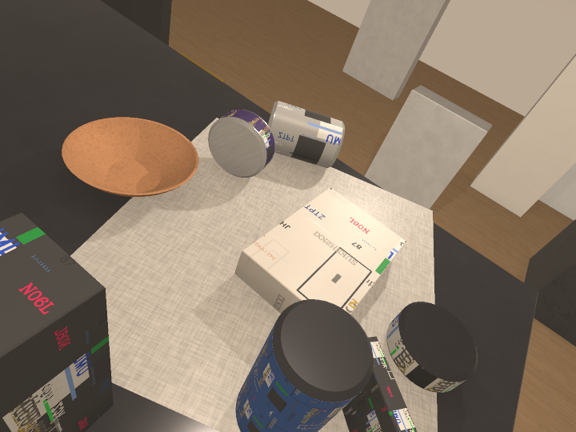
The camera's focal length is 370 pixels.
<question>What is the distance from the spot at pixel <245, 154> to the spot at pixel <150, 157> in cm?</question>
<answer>12.0 centimetres</answer>
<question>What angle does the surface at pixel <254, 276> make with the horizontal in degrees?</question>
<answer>90 deg</answer>
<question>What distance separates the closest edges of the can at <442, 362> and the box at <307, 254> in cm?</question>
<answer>3.8 centimetres</answer>
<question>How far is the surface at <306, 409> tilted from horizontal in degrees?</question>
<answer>90 deg</answer>
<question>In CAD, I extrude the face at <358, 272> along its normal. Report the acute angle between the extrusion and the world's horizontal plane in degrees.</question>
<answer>90 deg</answer>
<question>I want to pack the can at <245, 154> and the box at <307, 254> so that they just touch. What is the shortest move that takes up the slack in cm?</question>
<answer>7.8 centimetres</answer>
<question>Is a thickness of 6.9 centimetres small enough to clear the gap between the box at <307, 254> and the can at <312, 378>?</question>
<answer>no</answer>
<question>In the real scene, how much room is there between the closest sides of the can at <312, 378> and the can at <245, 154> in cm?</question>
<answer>24.8 centimetres</answer>
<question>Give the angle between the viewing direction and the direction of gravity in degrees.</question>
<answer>49 deg</answer>
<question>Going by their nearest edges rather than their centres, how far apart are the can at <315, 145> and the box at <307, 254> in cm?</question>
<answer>7.4 centimetres</answer>
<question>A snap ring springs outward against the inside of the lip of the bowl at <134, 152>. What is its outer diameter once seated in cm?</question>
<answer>13.8 centimetres</answer>
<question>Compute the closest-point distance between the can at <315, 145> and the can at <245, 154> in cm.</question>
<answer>3.4 centimetres</answer>
